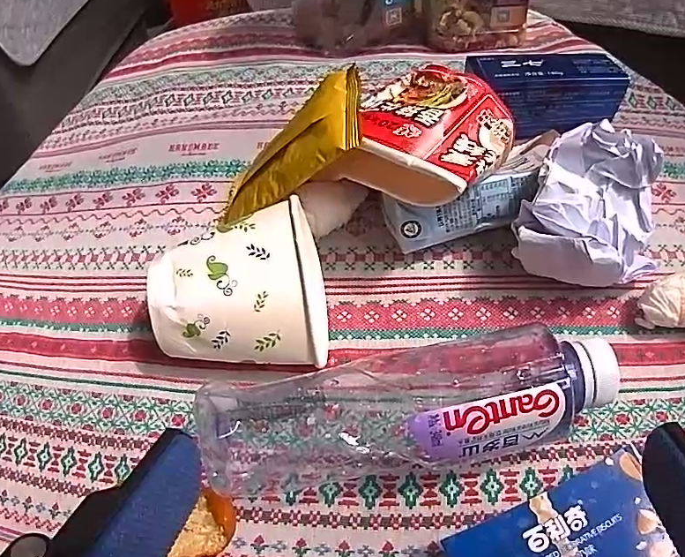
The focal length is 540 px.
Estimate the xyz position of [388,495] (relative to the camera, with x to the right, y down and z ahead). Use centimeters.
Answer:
(1.8, 9.6, 22.8)

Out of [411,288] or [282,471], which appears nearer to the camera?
[282,471]

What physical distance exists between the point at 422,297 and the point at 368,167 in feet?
0.249

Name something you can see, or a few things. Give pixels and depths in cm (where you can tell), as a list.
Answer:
- red noodle packet (443, 121): 26.8 cm
- dark blue box (547, 86): 32.3 cm
- tipped paper cup (239, 290): 24.7 cm
- blue biscuit box (547, 553): 18.3 cm
- crushed clear bottle (399, 402)
- gold wrapper (301, 139): 28.2 cm

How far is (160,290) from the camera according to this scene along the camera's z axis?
250 mm

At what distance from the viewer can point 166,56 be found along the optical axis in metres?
0.492

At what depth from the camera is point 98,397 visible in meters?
0.275

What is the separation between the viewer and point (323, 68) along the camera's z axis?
1.451 ft

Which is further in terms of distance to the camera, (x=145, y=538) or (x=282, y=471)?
(x=282, y=471)

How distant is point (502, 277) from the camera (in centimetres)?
29.4

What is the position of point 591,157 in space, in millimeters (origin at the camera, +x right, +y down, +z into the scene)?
(128, -64, 257)

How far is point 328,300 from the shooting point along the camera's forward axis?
300 mm

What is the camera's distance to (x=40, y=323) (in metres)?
0.311

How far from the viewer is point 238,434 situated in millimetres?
229

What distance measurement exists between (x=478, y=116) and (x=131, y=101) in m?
0.334

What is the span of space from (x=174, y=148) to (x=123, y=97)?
125 millimetres

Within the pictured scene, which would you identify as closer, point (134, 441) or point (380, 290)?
point (134, 441)

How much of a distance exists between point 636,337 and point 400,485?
148 millimetres
